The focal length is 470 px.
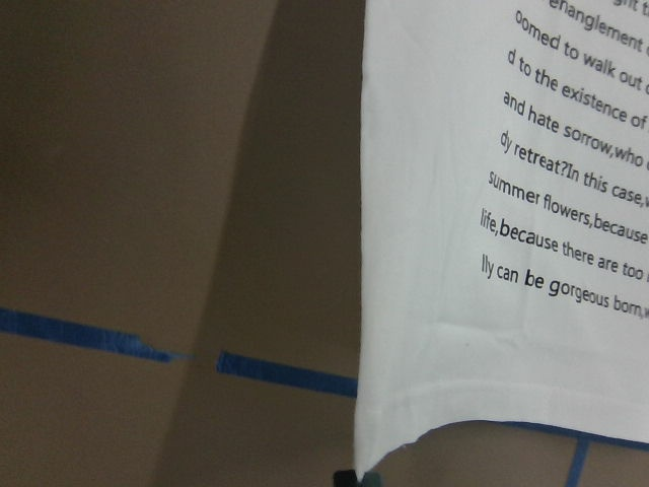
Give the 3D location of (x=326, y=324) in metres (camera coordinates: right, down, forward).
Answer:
(0.001, 0.039, 0.237)

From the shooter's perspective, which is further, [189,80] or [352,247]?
[352,247]

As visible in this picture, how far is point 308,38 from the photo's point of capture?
22.9 cm

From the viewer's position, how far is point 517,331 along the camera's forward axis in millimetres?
252

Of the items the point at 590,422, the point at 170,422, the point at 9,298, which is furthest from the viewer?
the point at 590,422

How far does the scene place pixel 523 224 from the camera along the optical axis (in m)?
0.246

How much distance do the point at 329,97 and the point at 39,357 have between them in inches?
6.97

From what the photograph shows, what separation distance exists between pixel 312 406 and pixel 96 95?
176 mm

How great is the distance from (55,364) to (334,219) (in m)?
0.142

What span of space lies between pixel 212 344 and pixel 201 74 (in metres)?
0.125

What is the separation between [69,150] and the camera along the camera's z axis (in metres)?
0.203

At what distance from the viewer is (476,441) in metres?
0.263

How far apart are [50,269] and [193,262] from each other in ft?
0.195

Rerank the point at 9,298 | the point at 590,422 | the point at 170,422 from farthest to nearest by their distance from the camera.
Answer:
the point at 590,422 > the point at 170,422 > the point at 9,298

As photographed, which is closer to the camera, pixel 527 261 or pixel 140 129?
pixel 140 129

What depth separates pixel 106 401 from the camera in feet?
0.692

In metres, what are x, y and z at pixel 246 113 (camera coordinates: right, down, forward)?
(-0.037, -0.063, 0.223)

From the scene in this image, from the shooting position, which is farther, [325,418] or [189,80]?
[325,418]

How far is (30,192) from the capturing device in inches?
7.85

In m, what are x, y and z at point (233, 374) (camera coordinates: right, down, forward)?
(-0.044, 0.062, 0.226)

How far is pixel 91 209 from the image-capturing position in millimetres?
206

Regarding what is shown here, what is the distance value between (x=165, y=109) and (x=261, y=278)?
8.9 centimetres

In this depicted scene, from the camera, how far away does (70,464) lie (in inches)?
8.20
